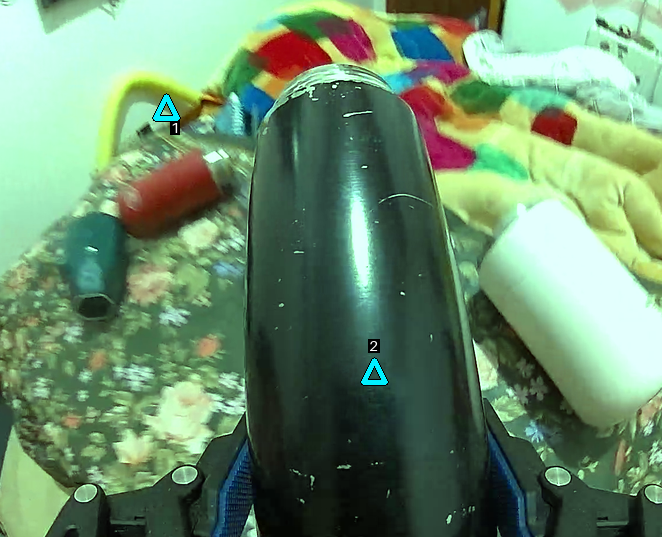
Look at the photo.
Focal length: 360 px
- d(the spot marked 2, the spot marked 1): 1.600 m.
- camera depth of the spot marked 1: 1.309 m.
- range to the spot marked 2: 0.070 m.
